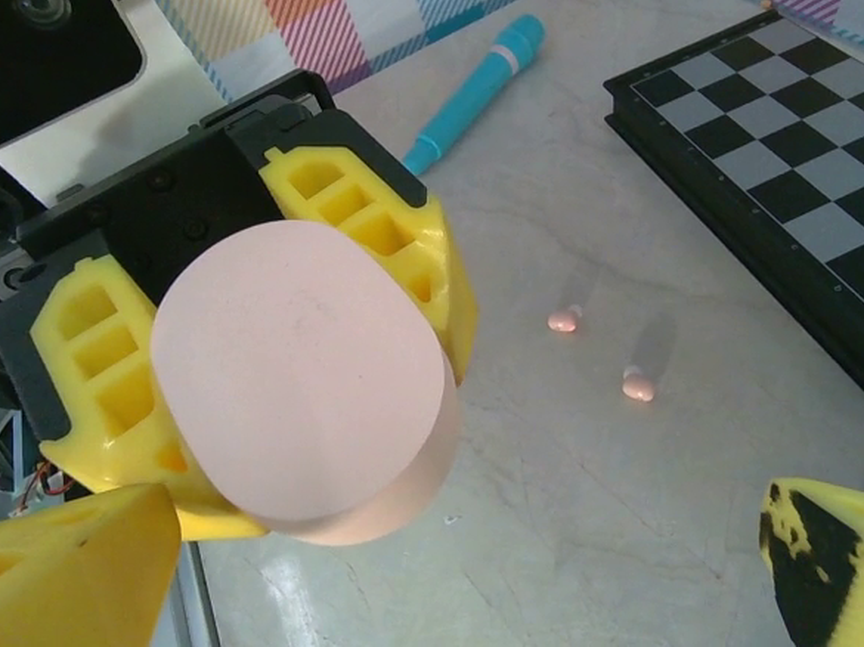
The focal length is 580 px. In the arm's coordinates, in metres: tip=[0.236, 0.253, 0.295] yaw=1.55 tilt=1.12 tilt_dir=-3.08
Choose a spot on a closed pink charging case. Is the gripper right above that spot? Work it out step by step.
Closed pink charging case: pixel (296, 374)
Going straight down, the gripper lands at: (467, 513)
Gap right in the picture ≈ -0.022 m
Gap up in the picture ≈ 0.015 m
Picture right, in the arm's axes = (cos(yaw), sin(yaw)) = (cos(1.55), sin(1.55)) = (0.021, 1.000)
Picture up, in the arm's axes = (-sin(yaw), cos(yaw)) = (-1.000, 0.021)
Move = gap right × picture right + gap up × picture up = -0.022 × (0.021, 1.000) + 0.015 × (-1.000, 0.021) = (-0.015, -0.022) m
New position = tip + move = (0.236, 0.253) + (-0.015, -0.022) = (0.221, 0.231) m
Distance to move = √((-0.015)² + (-0.022)²) = 0.027 m
Lined up (within 0.02 m)? 0.027 ≥ 0.02, so no
